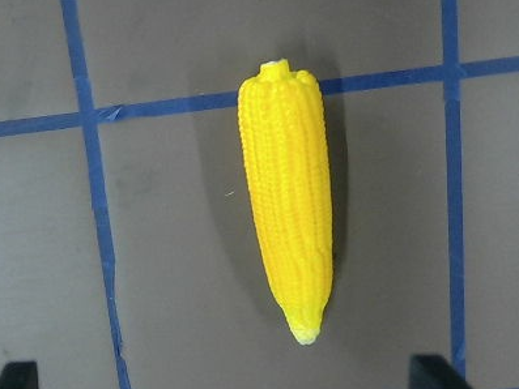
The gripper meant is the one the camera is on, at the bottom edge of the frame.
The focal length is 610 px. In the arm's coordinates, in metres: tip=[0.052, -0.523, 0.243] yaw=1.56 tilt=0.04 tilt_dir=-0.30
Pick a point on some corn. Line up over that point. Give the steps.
Corn: pixel (281, 105)
Where the gripper would land: (200, 187)
Error right in the image ≈ 0.046 m
Error up in the image ≈ 0.058 m
Image right, in the arm's axes = (cos(yaw), sin(yaw)) = (cos(1.56), sin(1.56)) = (0.011, 1.000)
Image up, in the arm's axes = (-sin(yaw), cos(yaw)) = (-1.000, 0.011)
Move = error right × image right + error up × image up = 0.046 × (0.011, 1.000) + 0.058 × (-1.000, 0.011) = (-0.057, 0.047) m
New position = tip + move = (0.052, -0.523) + (-0.057, 0.047) = (-0.005, -0.476) m
Length of the move = √((-0.057)² + 0.047²) = 0.074 m
Already lined up (within 0.02 m)? 0.074 ≥ 0.02, so no
